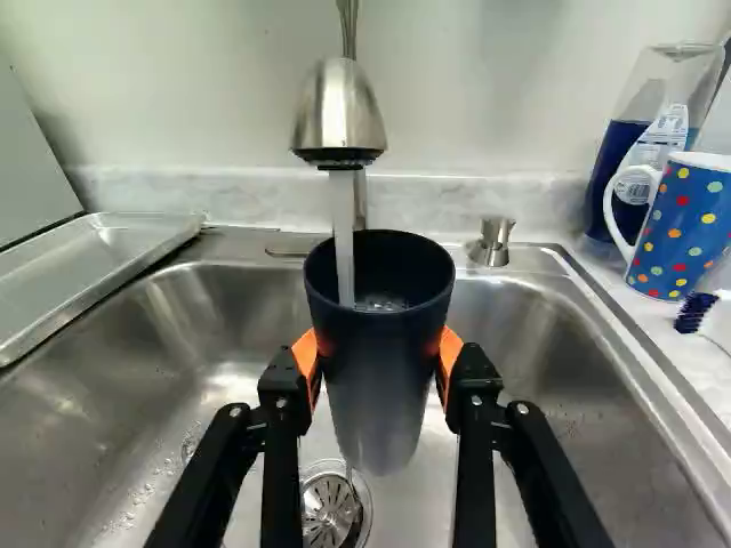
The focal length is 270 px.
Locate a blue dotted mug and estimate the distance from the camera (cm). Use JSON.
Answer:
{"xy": [685, 227], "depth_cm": 25.9}

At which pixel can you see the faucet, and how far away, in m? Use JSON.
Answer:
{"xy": [339, 107], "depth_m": 0.132}

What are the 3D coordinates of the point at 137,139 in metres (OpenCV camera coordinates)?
(-0.397, -0.243, 0.446)

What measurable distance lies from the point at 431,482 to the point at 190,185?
57.6 cm

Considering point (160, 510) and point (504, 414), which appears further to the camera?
point (160, 510)

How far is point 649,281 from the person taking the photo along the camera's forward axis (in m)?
0.30

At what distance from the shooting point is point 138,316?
338 mm

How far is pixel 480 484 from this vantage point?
3.59 inches

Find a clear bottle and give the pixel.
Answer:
[640,125]

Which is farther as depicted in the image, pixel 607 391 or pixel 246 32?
pixel 246 32

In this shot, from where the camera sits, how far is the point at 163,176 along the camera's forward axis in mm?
453

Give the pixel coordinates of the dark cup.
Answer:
(383,400)

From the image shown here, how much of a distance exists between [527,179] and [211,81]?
0.48 metres

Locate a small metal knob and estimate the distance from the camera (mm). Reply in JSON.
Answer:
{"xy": [493, 242], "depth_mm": 358}

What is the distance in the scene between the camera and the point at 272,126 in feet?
1.36

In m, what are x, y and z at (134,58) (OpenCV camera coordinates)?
(-0.350, -0.330, 0.380)

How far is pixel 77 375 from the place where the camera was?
276 millimetres

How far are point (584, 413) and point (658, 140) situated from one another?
30.5 centimetres

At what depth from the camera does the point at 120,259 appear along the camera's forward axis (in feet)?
1.28

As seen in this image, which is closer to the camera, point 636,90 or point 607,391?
point 607,391

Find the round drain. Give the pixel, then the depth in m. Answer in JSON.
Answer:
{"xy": [332, 507], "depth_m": 0.327}

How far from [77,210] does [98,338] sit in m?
0.32

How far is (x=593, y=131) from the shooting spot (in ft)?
1.23
